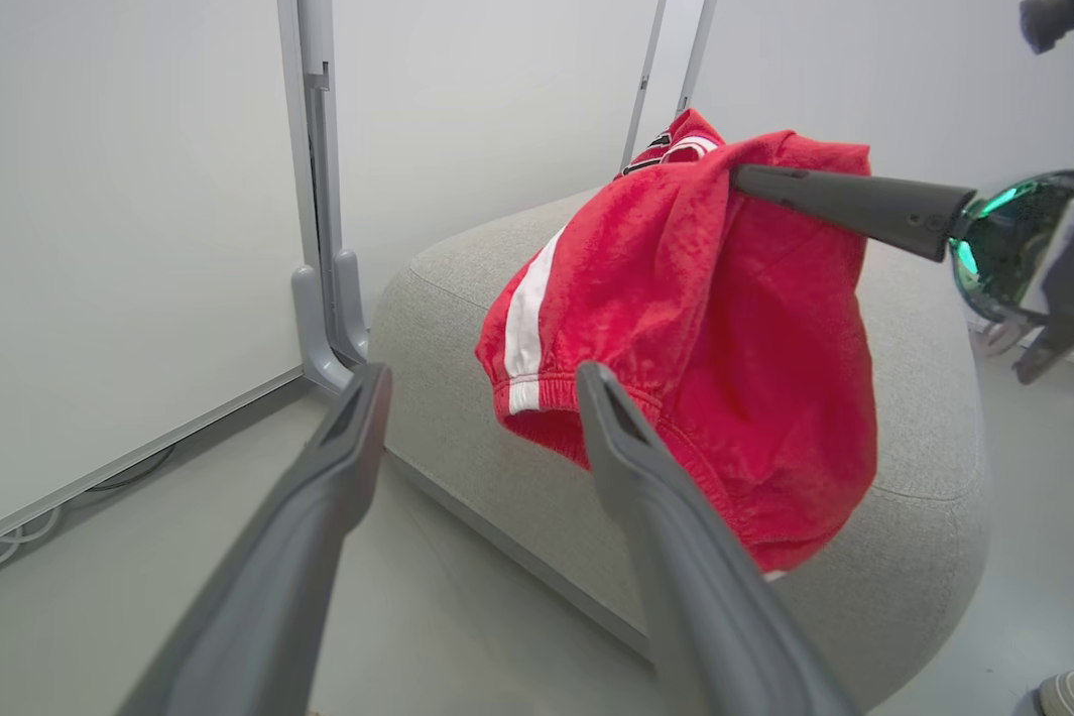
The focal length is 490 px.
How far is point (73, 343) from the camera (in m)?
0.49
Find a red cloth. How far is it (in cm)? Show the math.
Location: (686, 288)
Endpoints: (569, 222), (871, 390)
Apparent size = √((871 - 569)² + (390 - 222)²) = 346 px
Actual size ≈ 14.5 cm
Depth = focal length × actual size / apparent size = 490 × 14.5 / 346 = 20.5 cm
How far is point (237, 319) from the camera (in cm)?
64.5
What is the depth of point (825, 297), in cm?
19.3
